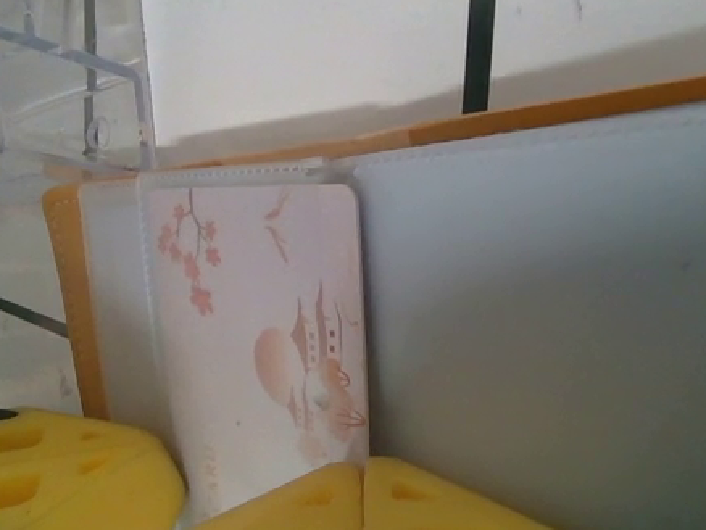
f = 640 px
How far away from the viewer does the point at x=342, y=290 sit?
3.4 inches
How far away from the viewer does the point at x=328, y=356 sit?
3.6 inches
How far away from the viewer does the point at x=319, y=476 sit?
3.3 inches
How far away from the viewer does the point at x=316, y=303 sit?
3.6 inches
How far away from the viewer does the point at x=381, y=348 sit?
3.4 inches
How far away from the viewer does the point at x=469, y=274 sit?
3.0 inches
